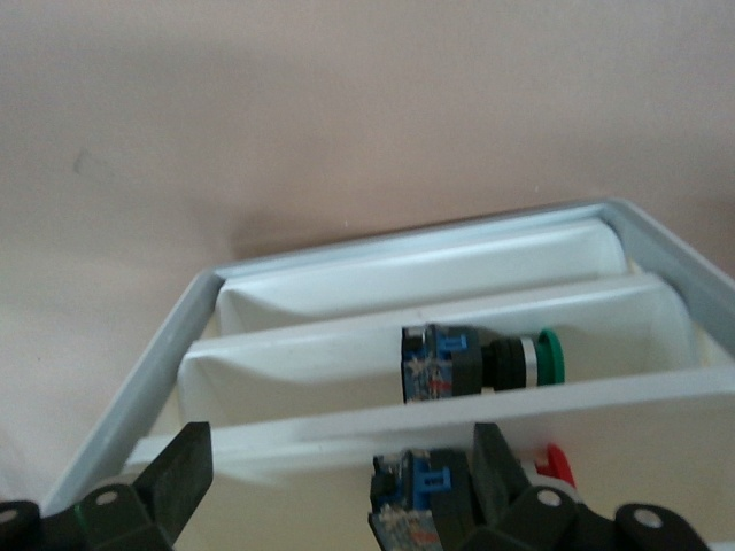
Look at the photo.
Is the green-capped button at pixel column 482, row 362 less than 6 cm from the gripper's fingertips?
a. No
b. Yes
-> a
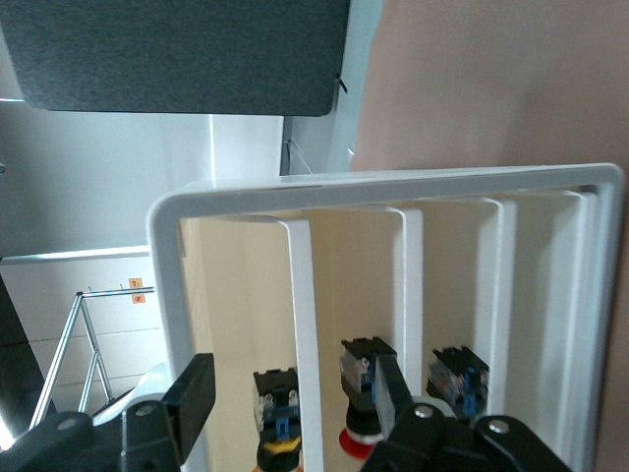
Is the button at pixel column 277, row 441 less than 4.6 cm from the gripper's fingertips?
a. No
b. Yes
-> a
